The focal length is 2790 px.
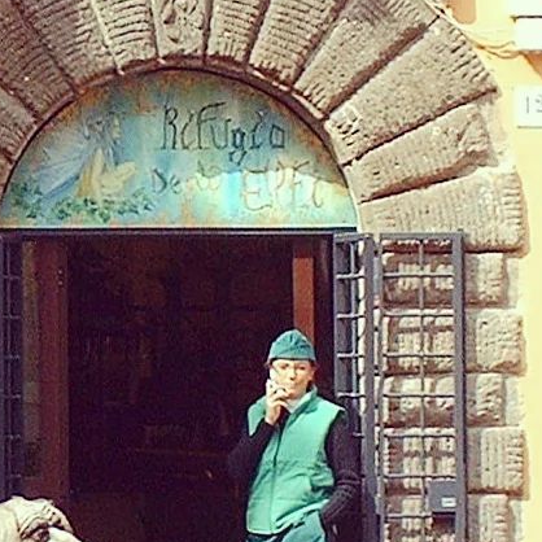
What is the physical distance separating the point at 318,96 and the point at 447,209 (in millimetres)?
717

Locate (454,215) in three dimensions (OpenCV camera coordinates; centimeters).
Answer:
(76, -23, 1161)

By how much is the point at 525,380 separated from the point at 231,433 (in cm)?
404

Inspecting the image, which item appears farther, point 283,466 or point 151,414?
point 151,414

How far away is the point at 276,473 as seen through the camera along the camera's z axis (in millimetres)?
11568

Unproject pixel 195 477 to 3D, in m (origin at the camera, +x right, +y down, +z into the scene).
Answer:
(-0.42, 1.15, 15.52)

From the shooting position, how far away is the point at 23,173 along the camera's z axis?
11722 mm

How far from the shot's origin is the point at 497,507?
11575mm

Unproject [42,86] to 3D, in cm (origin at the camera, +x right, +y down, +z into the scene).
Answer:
(-95, -76, 1158)

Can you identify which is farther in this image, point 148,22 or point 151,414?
point 151,414

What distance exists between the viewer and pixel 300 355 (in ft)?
38.0

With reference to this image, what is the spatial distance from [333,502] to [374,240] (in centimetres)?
109

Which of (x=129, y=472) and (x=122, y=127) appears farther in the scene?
(x=129, y=472)

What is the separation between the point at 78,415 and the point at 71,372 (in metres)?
0.26

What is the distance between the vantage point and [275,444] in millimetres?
11626

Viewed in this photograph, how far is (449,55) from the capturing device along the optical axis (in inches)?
459

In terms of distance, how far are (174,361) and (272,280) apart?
3.42ft

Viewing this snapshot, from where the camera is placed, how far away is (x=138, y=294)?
16.1m

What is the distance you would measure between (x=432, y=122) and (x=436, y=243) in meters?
0.51

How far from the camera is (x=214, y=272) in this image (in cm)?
1569

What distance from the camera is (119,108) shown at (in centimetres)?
1175
